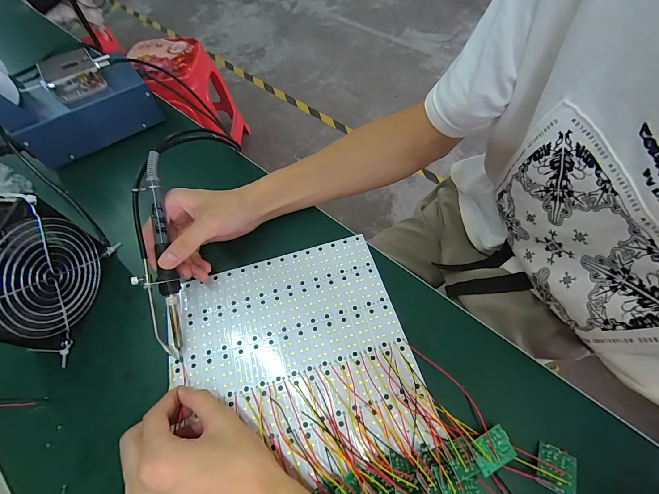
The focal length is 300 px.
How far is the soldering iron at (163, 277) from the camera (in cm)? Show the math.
Edge pixels: (146, 161), (180, 361)
True span parallel to the image plane ≈ 20.5 cm
Apparent span = √((180 - 146)² + (361 - 161)²) = 203 px
Distance from the camera = focal length × true span / apparent span = 300 × 20.5 / 203 = 30.3 cm
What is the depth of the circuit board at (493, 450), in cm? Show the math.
Edge pixels: (475, 463), (509, 439)
True span parallel to the image plane ≈ 3.5 cm
Apparent span = √((509 - 475)² + (463 - 439)²) = 42 px
Distance from the camera = focal length × true span / apparent span = 300 × 3.5 / 42 = 25.0 cm
